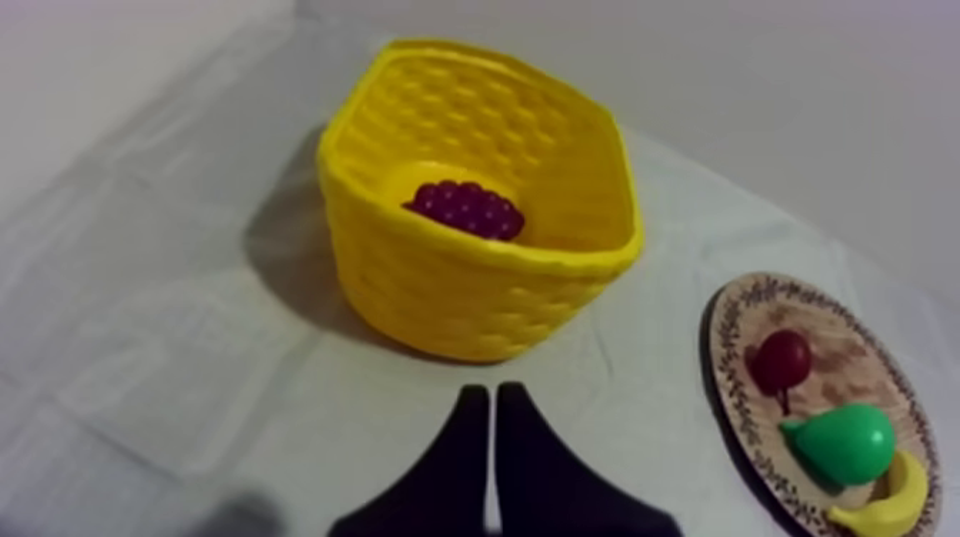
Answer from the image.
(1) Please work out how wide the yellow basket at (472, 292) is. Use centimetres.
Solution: 18.2 centimetres
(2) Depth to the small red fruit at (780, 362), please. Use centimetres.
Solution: 39.4 centimetres
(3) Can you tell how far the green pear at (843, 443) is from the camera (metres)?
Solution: 0.332 metres
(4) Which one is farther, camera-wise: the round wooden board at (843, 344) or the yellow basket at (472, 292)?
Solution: the round wooden board
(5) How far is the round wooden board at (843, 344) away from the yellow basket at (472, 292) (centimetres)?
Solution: 43.5 centimetres
